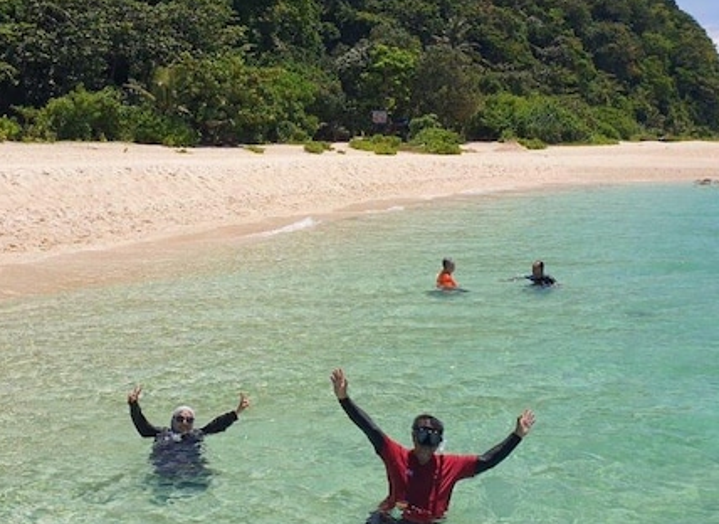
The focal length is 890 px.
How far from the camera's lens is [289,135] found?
48.9 metres

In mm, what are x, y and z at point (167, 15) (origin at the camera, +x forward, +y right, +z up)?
(50630, -11321, 14479)

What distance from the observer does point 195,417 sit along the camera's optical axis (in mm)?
9059

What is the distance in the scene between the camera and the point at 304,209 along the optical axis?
28389 millimetres

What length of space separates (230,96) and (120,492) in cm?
3755

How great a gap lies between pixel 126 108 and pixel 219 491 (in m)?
35.8

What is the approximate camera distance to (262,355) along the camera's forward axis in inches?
456

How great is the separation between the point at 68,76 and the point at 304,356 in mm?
37467

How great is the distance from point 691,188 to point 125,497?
124ft

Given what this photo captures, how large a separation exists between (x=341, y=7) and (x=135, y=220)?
59.2 meters

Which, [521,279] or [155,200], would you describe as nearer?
[521,279]

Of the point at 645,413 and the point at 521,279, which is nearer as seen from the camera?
the point at 645,413

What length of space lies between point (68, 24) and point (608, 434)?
4241cm

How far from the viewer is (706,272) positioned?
18526 millimetres

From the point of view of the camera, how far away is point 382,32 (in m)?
71.5

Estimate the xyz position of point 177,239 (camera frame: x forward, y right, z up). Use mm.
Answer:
(20945, -4350, 545)

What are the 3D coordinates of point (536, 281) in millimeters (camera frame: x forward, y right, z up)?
(16111, 3152, -324)

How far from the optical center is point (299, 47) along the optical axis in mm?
67780

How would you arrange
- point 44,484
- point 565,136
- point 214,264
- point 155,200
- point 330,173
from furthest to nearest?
point 565,136 > point 330,173 > point 155,200 > point 214,264 > point 44,484

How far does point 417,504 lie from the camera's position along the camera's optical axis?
21.7ft

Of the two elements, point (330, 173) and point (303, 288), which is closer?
point (303, 288)

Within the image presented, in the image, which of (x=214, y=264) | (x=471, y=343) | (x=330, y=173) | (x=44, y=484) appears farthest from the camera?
(x=330, y=173)

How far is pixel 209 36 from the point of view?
53002 mm
